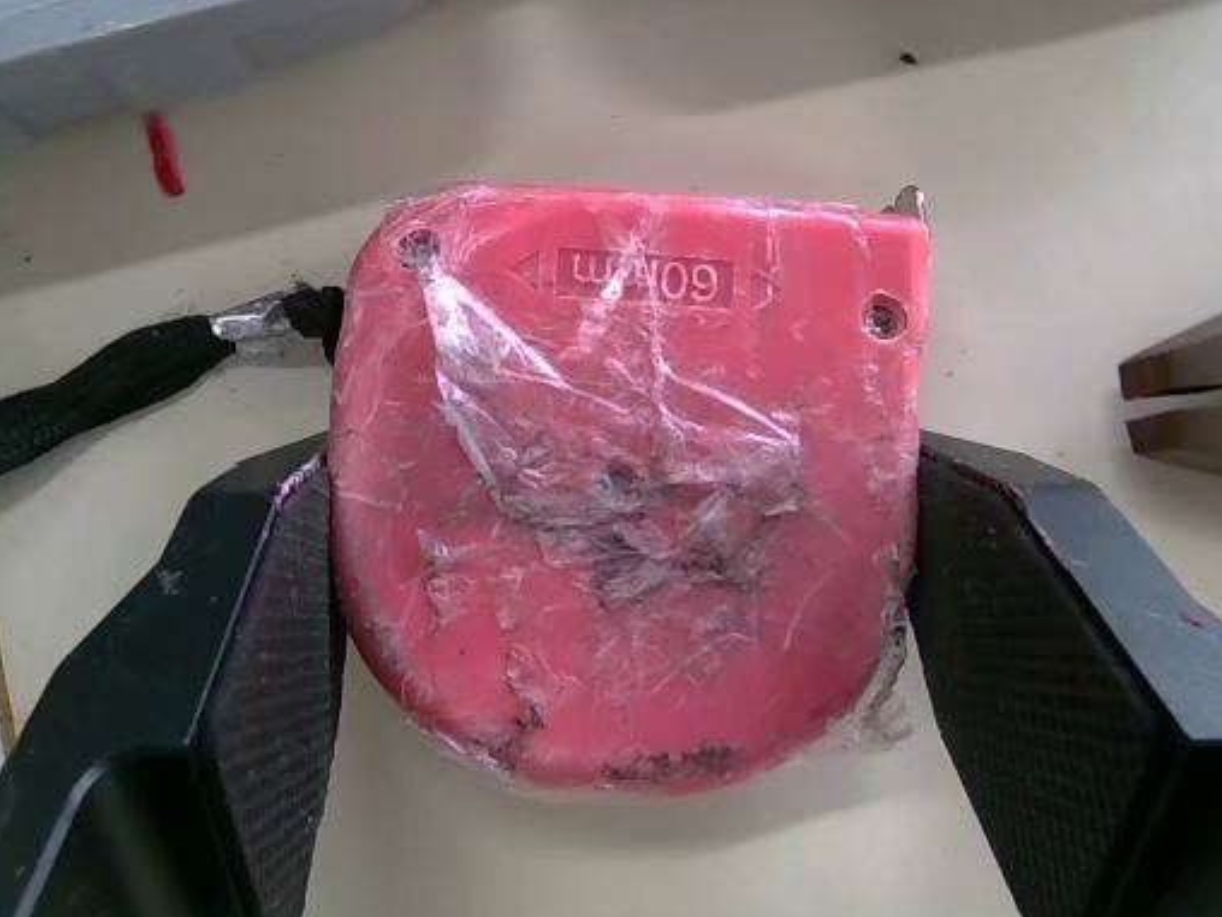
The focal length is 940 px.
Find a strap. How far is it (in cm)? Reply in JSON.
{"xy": [3, 419], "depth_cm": 10.2}
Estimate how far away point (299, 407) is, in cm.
10.0
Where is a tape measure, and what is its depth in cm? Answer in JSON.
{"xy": [629, 460], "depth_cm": 8.8}
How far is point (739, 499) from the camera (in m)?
0.088
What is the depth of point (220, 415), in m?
0.101
